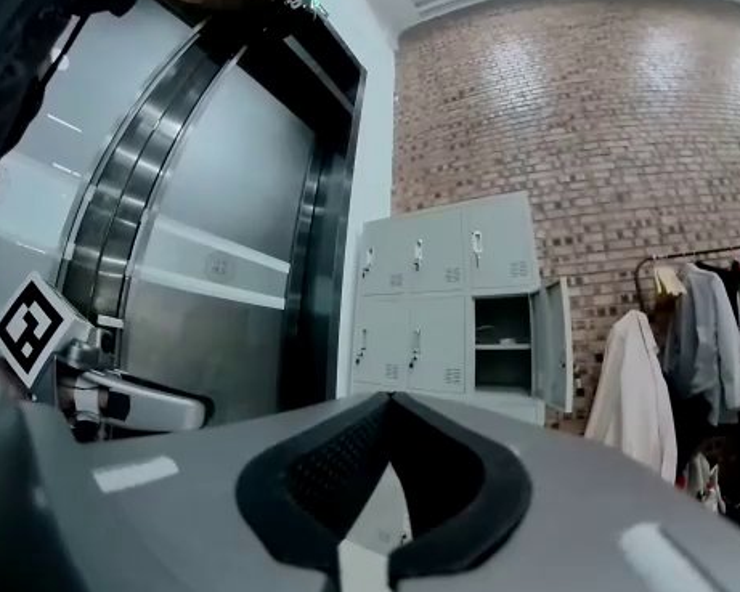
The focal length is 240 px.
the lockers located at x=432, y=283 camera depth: 109.9 centimeters
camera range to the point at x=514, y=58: 138.6 centimeters
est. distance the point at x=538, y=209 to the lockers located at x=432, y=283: 88.2 centimeters
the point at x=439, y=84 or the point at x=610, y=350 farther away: the point at x=439, y=84
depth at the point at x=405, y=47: 214.8 centimeters
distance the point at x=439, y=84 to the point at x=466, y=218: 183.3 centimeters
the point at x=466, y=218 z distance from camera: 105.5 centimeters
